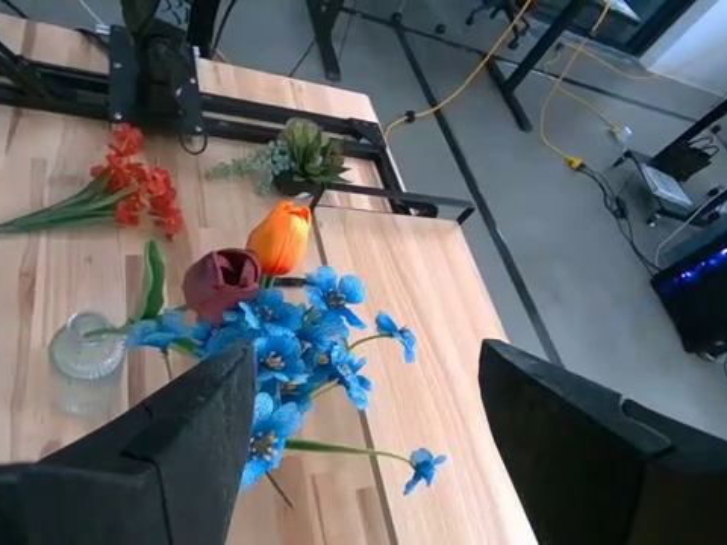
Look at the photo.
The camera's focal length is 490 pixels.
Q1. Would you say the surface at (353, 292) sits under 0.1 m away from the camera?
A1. No

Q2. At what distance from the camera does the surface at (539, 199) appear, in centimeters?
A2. It's 283.5 cm away.

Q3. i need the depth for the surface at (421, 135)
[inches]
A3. Somewhere near 104.4 in.

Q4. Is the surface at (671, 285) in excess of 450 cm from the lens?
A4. No

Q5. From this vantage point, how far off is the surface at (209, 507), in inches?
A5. It's roughly 2.9 in from the lens.

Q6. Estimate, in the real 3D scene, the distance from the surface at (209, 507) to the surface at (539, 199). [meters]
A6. The distance is about 2.975 m.

